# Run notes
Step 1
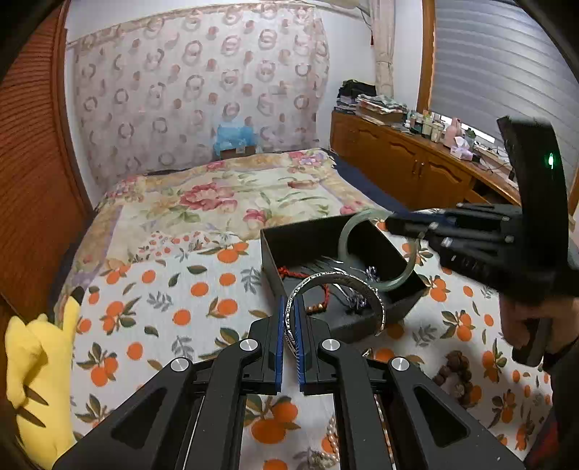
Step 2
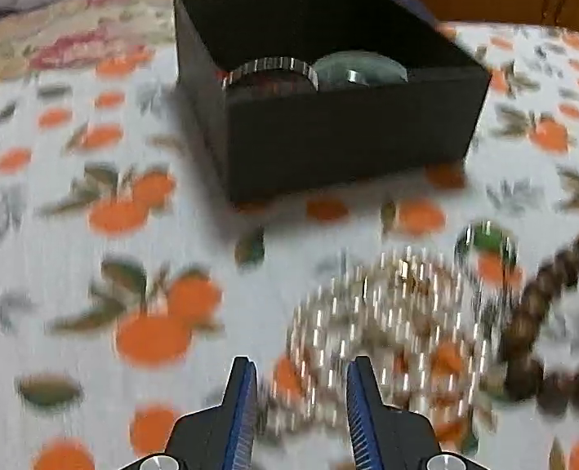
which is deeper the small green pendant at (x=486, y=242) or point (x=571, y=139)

Point (x=571, y=139)

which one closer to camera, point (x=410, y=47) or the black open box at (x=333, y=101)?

The black open box at (x=333, y=101)

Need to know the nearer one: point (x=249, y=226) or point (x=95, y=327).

Point (x=95, y=327)

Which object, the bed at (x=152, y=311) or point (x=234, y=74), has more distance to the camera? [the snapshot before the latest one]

Point (x=234, y=74)

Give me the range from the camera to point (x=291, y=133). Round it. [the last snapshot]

20cm

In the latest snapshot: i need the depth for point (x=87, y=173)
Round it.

23cm

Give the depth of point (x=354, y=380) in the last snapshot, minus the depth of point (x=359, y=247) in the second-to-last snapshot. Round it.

-16cm

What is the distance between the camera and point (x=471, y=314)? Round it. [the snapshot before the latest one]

21cm

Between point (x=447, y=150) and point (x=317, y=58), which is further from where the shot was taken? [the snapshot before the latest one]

Point (x=317, y=58)

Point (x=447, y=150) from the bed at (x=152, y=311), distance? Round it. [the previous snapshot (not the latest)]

167cm

